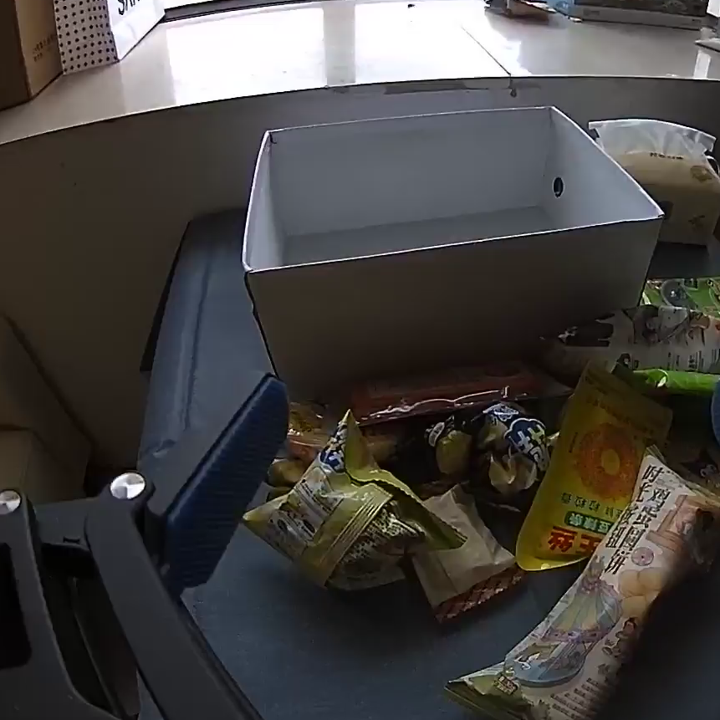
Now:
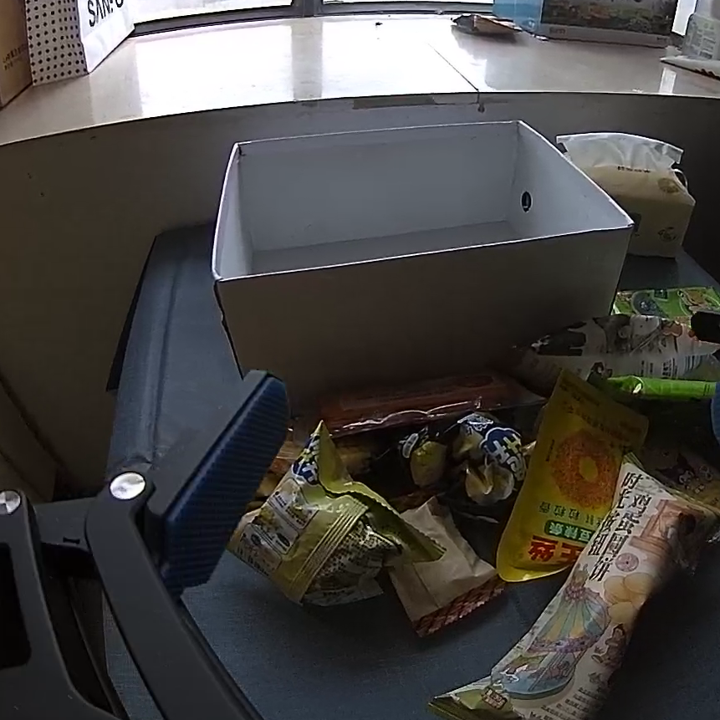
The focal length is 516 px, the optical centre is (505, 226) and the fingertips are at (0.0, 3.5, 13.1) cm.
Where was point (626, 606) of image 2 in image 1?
[639, 600]
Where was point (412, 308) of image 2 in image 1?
[442, 297]
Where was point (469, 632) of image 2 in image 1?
[487, 618]
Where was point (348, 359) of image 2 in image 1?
[377, 347]
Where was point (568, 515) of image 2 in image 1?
[588, 506]
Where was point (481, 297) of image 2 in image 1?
[510, 286]
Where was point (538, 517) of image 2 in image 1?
[559, 508]
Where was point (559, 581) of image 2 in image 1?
[576, 572]
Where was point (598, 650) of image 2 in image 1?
[608, 642]
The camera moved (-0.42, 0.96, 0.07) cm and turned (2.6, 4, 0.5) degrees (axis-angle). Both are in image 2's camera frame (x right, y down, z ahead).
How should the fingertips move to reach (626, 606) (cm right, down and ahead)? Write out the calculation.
Match in image 1: (639, 600)
Lens distortion: too large to triangulate
Depth ≈ 18.7 cm
Right of the camera ≈ 5.6 cm
Down from the camera ≈ 17.7 cm
From the fingertips = (right, down, depth) - fingertips = (5.6, 17.7, 18.7) - (0.0, 3.5, 13.1) = (5.6, 14.2, 5.6) cm
If I closed now, would that point be between the fingertips? no
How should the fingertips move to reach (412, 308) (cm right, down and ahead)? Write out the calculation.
Match in image 1: (442, 297)
Lens distortion: small
Corrected for the turn = (442, 297) rotated by (-2.6, -4, -0.5) degrees = (405, 323)
Parallax in y = 323 - 308 = 15 px
Pixels from centre = 323 - 226 = 97 px
Depth = (focal length * move down - pixels from centre * move ahead) / parallax = (516 * 0.96 - 97 * 0.07) / 15 = (495.36 - 6.79) / 15 = 488.57 / 15 = 32.6 cm
Right of the camera ≈ -6.0 cm
Down from the camera ≈ 5.3 cm
From the fingertips = (right, down, depth) - fingertips = (-6.0, 5.3, 32.6) - (0.0, 3.5, 13.1) = (-6.0, 1.8, 19.5) cm
If I closed now, would that point be between the fingertips? no
